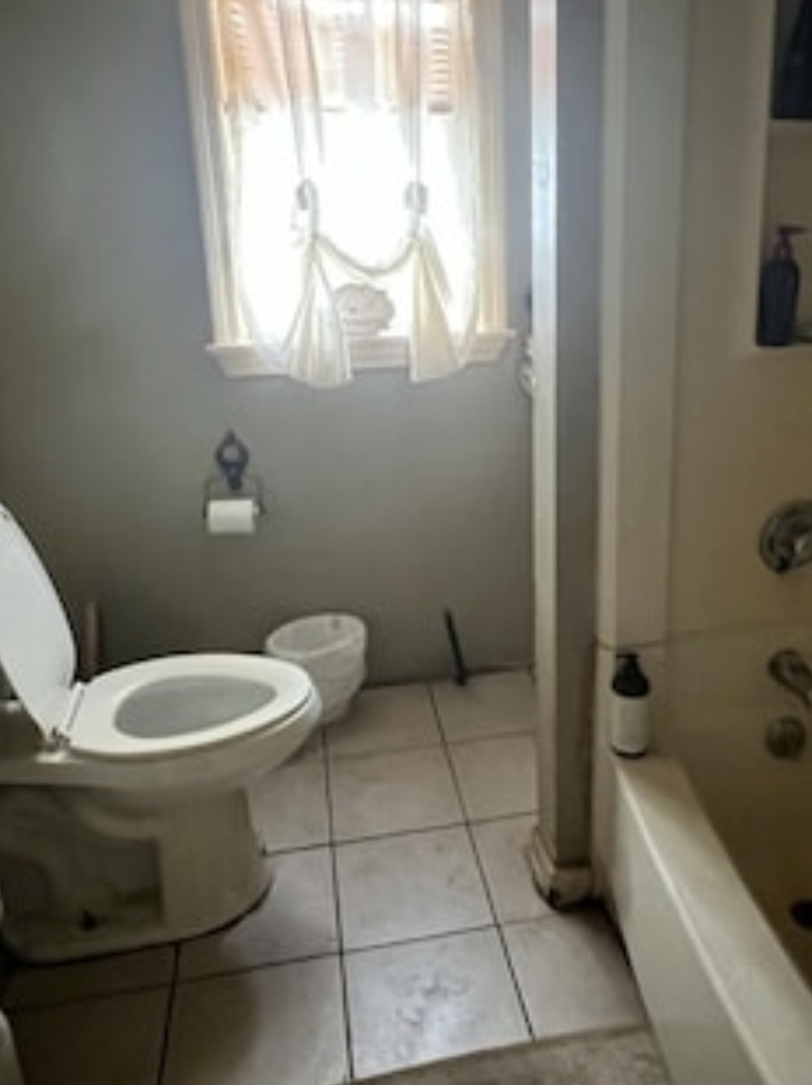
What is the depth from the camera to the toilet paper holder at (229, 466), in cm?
226.2
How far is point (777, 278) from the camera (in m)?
1.40
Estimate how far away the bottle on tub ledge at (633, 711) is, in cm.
147.5
